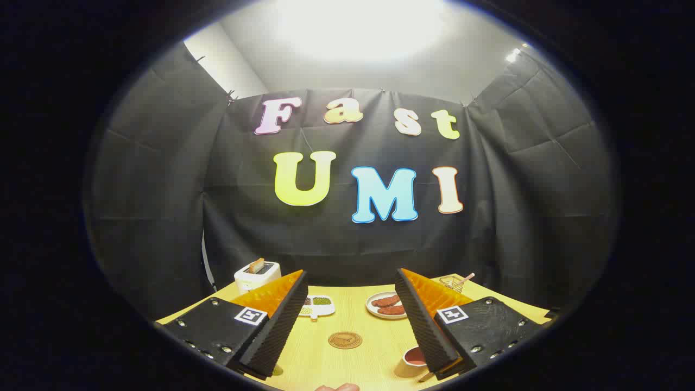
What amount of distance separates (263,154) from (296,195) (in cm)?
33.0

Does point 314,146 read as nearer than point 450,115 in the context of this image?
Yes

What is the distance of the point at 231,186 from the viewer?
2.555ft

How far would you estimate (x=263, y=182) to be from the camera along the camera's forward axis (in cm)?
80.2

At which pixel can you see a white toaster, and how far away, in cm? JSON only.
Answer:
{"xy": [259, 278], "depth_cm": 45.1}

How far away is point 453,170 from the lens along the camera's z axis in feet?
3.001

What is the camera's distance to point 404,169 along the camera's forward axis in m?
0.887

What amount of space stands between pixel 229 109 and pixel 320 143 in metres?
0.796

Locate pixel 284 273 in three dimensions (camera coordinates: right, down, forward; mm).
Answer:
(-332, 395, 749)

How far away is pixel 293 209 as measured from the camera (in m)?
0.799

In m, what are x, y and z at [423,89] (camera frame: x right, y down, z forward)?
(0.888, -1.625, 1.671)

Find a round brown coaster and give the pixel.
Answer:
(345, 340)

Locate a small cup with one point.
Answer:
(411, 362)

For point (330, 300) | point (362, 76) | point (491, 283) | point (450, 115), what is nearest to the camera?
point (330, 300)

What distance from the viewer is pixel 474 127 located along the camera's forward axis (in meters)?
0.942

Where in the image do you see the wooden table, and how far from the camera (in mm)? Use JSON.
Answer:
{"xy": [358, 320], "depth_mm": 456}

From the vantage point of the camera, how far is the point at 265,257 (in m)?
0.752

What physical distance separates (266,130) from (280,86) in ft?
5.680

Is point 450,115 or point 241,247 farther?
point 450,115

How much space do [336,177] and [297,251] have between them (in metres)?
0.443

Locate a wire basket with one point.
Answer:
(453,281)

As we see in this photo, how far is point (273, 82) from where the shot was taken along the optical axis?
174.2 cm
